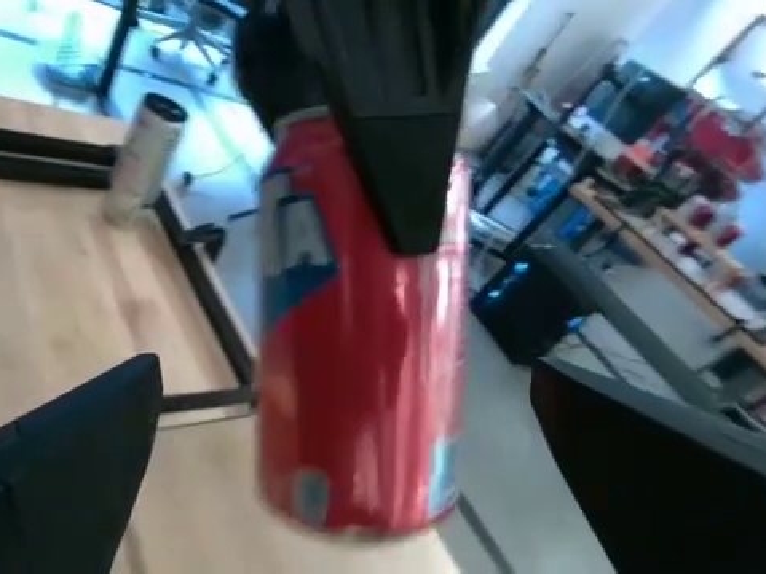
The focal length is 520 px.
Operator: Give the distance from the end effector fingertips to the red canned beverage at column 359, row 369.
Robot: about 3.0 centimetres
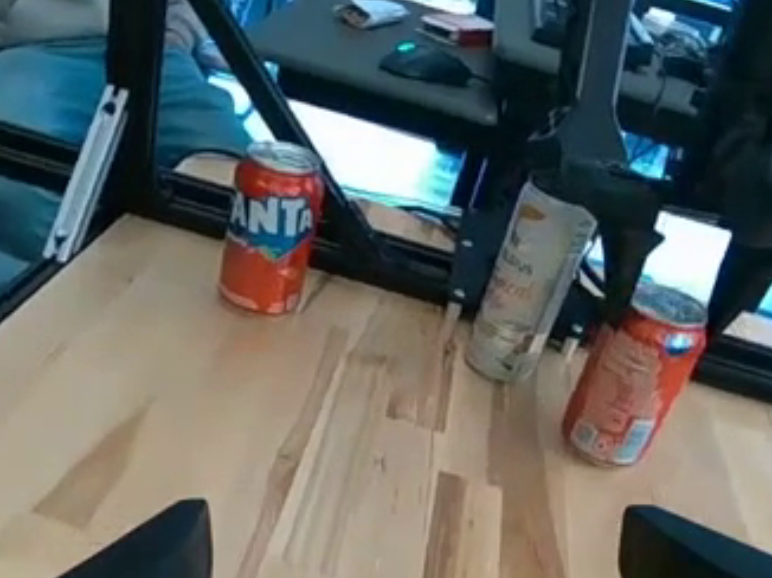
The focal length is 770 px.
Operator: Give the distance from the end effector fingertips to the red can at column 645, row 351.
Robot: about 42.3 centimetres
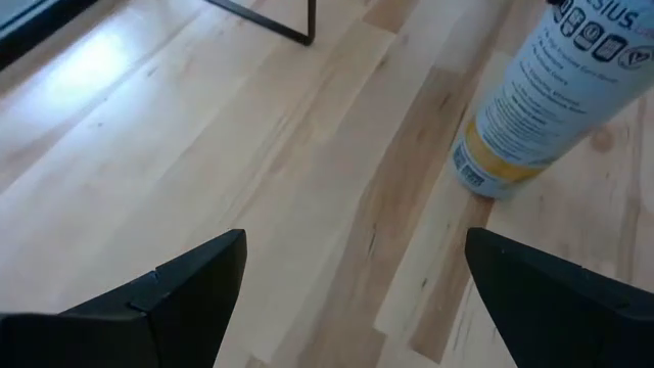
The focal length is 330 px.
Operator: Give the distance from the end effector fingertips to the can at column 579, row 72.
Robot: about 12.5 centimetres
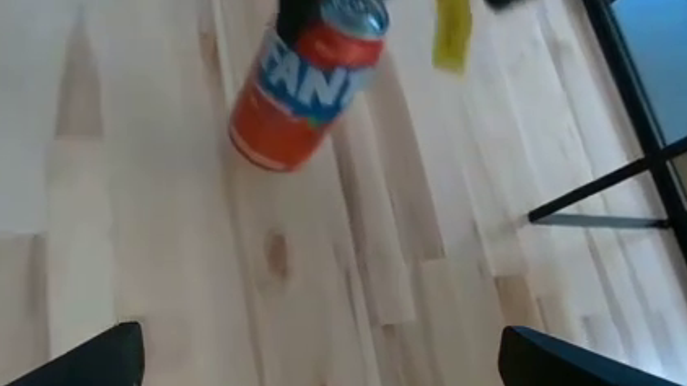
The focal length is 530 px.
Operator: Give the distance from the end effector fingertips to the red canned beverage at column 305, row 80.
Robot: about 22.7 centimetres
